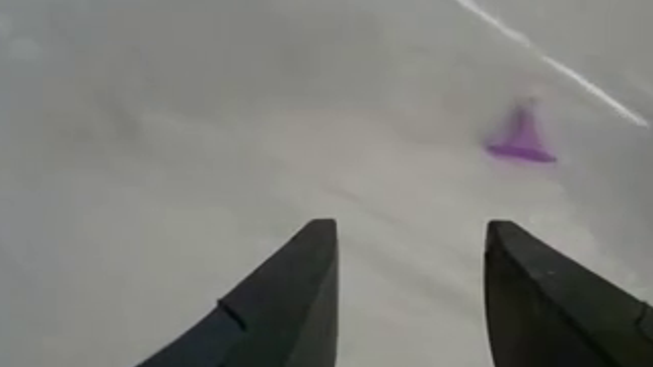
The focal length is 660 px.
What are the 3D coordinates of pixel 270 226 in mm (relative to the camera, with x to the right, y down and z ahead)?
(-19, 14, 228)

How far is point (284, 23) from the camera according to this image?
0.209 meters

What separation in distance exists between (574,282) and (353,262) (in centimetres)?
15.8

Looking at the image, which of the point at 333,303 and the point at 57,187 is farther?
the point at 57,187

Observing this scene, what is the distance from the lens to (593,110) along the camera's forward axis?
236 mm

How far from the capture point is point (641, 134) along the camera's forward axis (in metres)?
0.242

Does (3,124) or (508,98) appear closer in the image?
(3,124)

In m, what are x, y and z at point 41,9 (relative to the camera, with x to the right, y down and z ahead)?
(-0.083, -0.051, 0.195)

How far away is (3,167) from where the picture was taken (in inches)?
8.15

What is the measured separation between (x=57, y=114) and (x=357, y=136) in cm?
9.5

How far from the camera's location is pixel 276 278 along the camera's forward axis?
0.273ft

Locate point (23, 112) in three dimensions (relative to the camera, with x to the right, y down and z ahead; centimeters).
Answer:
(-9.1, -2.2, 20.3)

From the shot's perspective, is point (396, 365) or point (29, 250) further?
point (396, 365)

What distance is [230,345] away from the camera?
0.067 m

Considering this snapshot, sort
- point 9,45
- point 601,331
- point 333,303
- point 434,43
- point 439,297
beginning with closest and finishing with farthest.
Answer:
point 601,331
point 333,303
point 9,45
point 434,43
point 439,297

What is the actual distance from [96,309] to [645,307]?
0.625ft

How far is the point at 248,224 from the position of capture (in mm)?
227

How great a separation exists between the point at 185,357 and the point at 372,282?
17.9 cm

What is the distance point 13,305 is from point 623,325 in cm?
20.2

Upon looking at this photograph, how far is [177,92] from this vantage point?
0.689ft

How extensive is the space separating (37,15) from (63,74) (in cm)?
1.8

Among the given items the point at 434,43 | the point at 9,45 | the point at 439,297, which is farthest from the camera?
the point at 439,297

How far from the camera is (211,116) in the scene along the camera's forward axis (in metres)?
0.214
